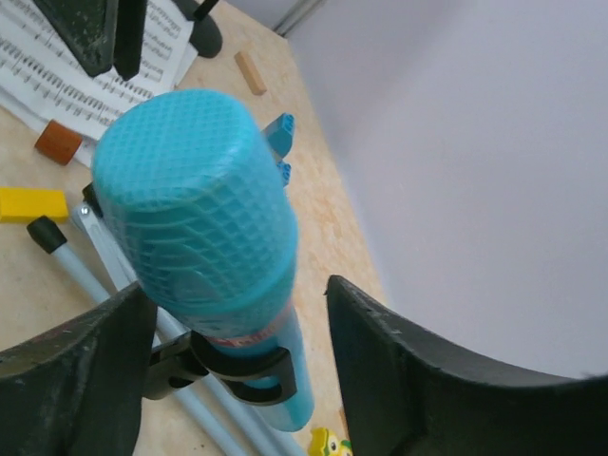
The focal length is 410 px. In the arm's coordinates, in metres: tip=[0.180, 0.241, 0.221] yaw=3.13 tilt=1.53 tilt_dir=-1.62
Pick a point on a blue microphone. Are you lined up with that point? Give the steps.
Blue microphone: at (200, 218)
Going straight down, the gripper lands at: (24, 399)
Offset right in the image ≈ -0.054 m (as if seen from straight overhead; perspective puts the point's pixel right of the landing spot)
Offset up in the image ≈ -0.027 m (as if seen from straight overhead; perspective puts the point's pixel above the landing spot)
Image right, in the arm's axes = (cos(yaw), sin(yaw)) = (cos(3.13), sin(3.13)) = (-1.000, 0.012)
Image up, in the arm's axes = (-sin(yaw), cos(yaw)) = (-0.012, -1.000)
Move = offset right × image right + offset up × image up = -0.054 × (-1.000, 0.012) + (-0.027) × (-0.012, -1.000) = (0.054, 0.026) m
Target = tip + move = (0.180, 0.241) + (0.054, 0.026) = (0.234, 0.267) m
Distance to move = √(0.054² + 0.026²) = 0.060 m
Lined up (within 0.02 m)? 0.060 ≥ 0.02, so no
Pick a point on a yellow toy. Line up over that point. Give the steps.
Yellow toy: at (327, 437)
Going straight down, the gripper lands at: (24, 399)
Offset right in the image ≈ 0.300 m
Offset up in the image ≈ 0.010 m (as if seen from straight overhead; perspective puts the point's pixel below the landing spot)
Image right, in the arm's axes = (cos(yaw), sin(yaw)) = (cos(3.13), sin(3.13)) = (-1.000, 0.012)
Image up, in the arm's axes = (-sin(yaw), cos(yaw)) = (-0.012, -1.000)
Move = offset right × image right + offset up × image up = 0.300 × (-1.000, 0.012) + 0.010 × (-0.012, -1.000) = (-0.300, -0.006) m
Target = tip + move = (0.180, 0.241) + (-0.300, -0.006) = (-0.120, 0.235) m
Distance to move = √((-0.300)² + (-0.006)²) = 0.300 m
Lined up before the move (within 0.02 m)? 0.300 ≥ 0.02, so no
